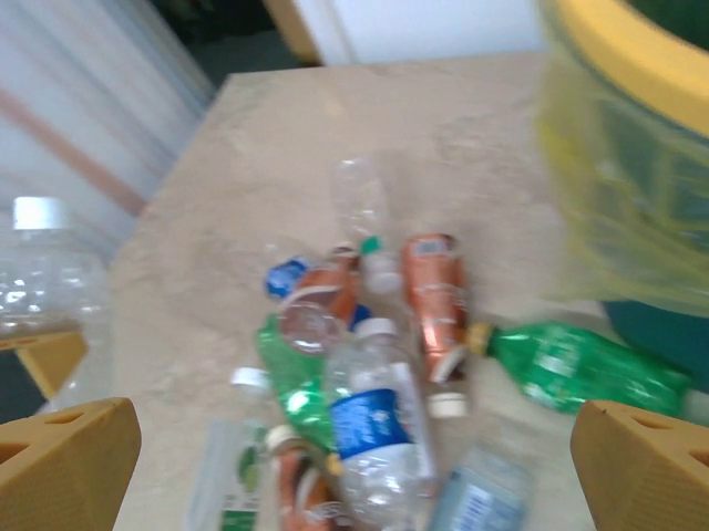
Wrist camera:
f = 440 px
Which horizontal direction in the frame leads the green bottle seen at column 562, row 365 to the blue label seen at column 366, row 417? Left
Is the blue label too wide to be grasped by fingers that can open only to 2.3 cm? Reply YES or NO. YES
